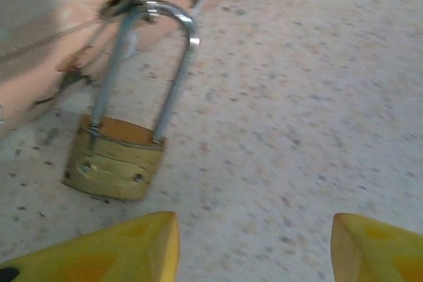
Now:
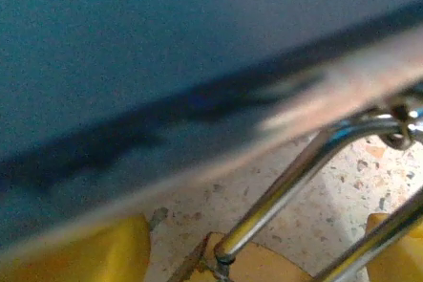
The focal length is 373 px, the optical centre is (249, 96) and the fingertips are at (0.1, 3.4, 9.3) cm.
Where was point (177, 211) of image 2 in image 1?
[63, 128]
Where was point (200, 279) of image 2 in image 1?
[82, 140]
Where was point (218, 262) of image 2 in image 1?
[90, 127]
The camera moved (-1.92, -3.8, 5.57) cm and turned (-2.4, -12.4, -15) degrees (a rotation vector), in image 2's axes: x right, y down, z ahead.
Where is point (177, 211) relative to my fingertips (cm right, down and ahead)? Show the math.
Match in image 1: (63, 128)
Lens distortion: small
Corrected for the turn = (63, 128) rotated by (2.4, 12.4, 15) degrees = (155, 75)
Parallax in y = 75 − 211 = -136 px
Pixels from centre = 75 − 96 = -21 px
Depth = (focal length × move down − pixels from centre × move ahead) ÷ parallax = (373 × (-3.8) − (-21) × 5.57) ÷ (-136) = (-1417.4 − (-116.97)) ÷ (-136) = -1300.43 ÷ (-136) = 9.6 cm
Right of the camera = (x − centre x) × depth ÷ focal length = (177 − 249) × 9.6 ÷ 373 = -1.9 cm
Down from the camera = (y − centre y) × depth ÷ focal length = (211 − 96) × 9.6 ÷ 373 = 3.0 cm
From the fingertips = (right, down, depth) − fingertips = (-1.9, 3.0, 9.6) − (0.1, 3.4, 9.3) = (-2.0, -0.4, 0.3) cm
Between the fingers? yes
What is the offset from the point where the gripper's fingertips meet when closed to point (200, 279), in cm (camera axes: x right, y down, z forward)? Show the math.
Match in image 1: (82, 140)
Lens distortion: small
Corrected for the turn = (82, 140) rotated by (2.4, 12.4, 15) degrees = (168, 90)
Parallax in y = 90 − 279 = -189 px
Pixels from centre = 90 − 96 = -6 px
Depth = (focal length × move down − pixels from centre × move ahead) ÷ parallax = (373 × (-3.8) − (-6) × 5.57) ÷ (-189) = (-1417.4 − (-33.42)) ÷ (-189) = -1383.98 ÷ (-189) = 7.3 cm
Right of the camera = (x − centre x) × depth ÷ focal length = (200 − 249) × 7.3 ÷ 373 = -1.0 cm
Down from the camera = (y − centre y) × depth ÷ focal length = (279 − 96) × 7.3 ÷ 373 = 3.6 cm
From the fingertips = (right, down, depth) − fingertips = (-1.0, 3.6, 7.3) − (0.1, 3.4, 9.3) = (-1.1, 0.2, -2.0) cm
Between the fingers? yes
